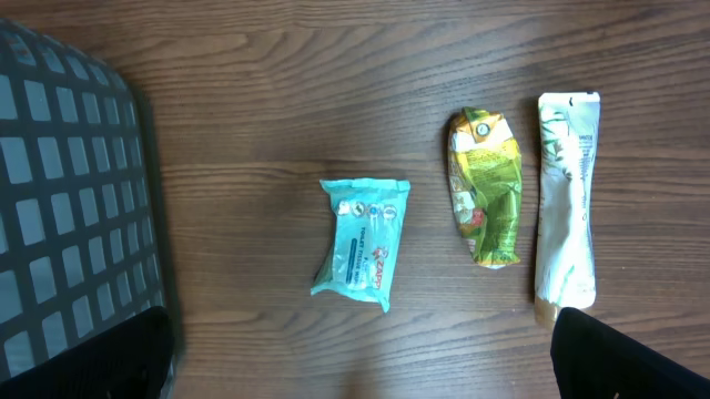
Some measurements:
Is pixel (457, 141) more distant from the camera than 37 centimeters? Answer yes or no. No
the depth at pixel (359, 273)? 34.3 centimeters
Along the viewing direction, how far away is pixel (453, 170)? 32.4 centimeters
